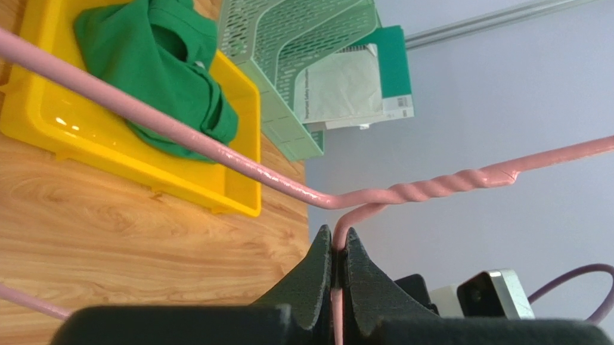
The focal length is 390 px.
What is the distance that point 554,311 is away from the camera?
0.748m

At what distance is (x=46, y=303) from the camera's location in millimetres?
372

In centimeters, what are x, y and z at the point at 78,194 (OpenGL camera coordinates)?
(-24.2, -2.4, -43.1)

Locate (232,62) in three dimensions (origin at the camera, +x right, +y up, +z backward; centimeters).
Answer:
(-12.3, 18.3, -66.4)

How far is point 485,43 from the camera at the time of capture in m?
0.977

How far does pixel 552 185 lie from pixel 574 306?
0.261 metres

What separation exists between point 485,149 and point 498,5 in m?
0.371

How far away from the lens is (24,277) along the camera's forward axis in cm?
36.6

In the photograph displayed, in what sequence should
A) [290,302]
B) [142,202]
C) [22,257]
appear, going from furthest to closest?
[142,202] > [22,257] > [290,302]

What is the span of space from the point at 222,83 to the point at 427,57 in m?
0.604

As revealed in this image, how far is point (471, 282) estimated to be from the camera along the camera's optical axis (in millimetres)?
257

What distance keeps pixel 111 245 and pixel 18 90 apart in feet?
0.603

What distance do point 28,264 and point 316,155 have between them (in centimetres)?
63.2

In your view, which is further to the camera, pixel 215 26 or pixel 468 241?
pixel 468 241

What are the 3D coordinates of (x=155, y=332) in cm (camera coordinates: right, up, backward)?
(-1.3, -1.3, -3.3)

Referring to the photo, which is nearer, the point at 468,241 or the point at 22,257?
the point at 22,257

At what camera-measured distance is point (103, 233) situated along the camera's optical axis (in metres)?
0.447

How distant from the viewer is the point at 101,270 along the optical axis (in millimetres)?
435

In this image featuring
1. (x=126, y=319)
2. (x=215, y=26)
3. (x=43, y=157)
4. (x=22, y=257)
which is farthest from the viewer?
(x=215, y=26)

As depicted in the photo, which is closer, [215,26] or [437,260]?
[215,26]

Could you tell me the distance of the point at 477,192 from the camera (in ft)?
2.877

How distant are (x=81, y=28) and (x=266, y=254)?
48.0cm

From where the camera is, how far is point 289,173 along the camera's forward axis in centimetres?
93.9
